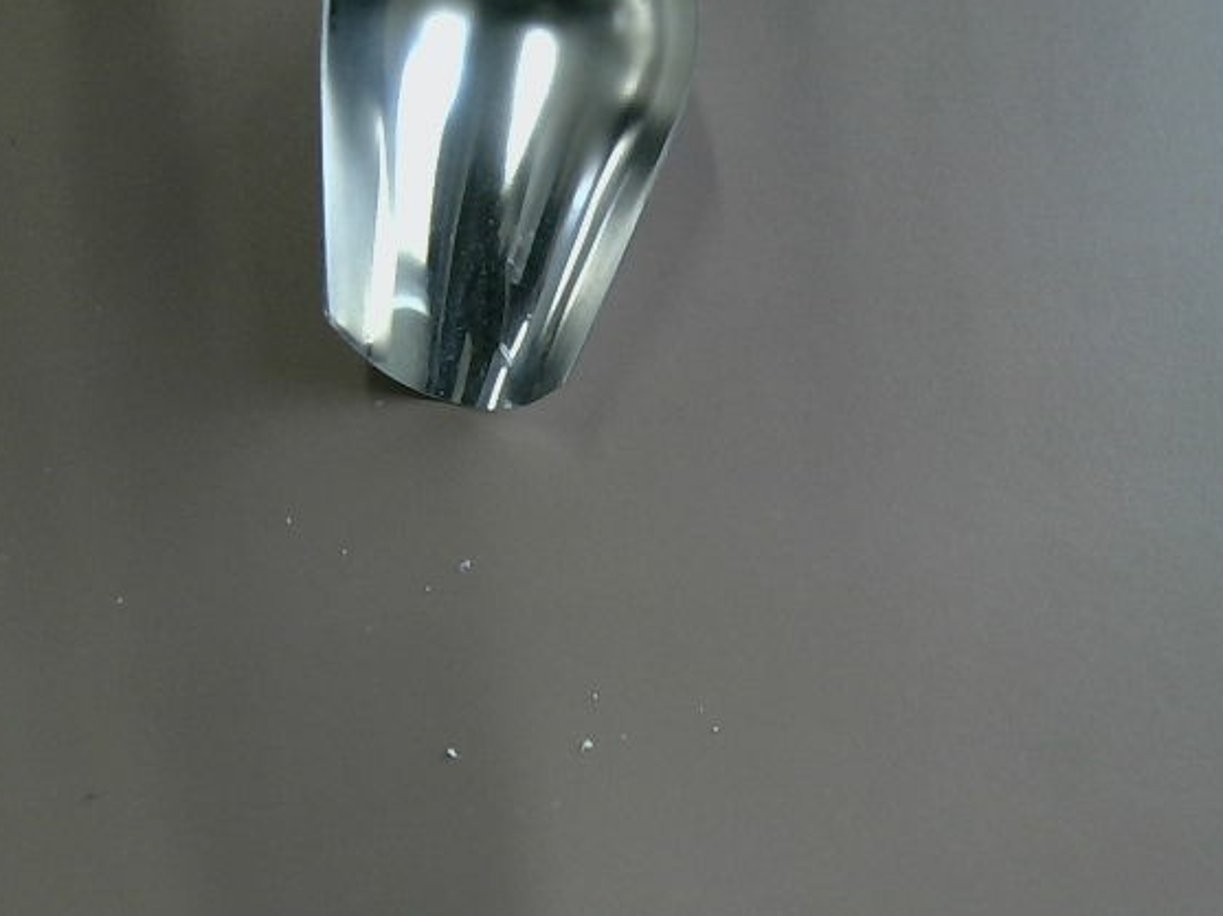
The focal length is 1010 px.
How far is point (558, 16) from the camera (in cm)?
27.0
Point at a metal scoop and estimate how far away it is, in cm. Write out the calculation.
Position in the image: (501, 108)
Edge pixels: (326, 193), (646, 193)
Span in pixels = 646 - 326 = 320 px
Physical span ≈ 8.5 cm
Distance = focal length × physical span / span in pixels = 1010 × 8.5 / 320 = 26.8 cm
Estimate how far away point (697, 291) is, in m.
0.296
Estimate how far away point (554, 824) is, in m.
0.296
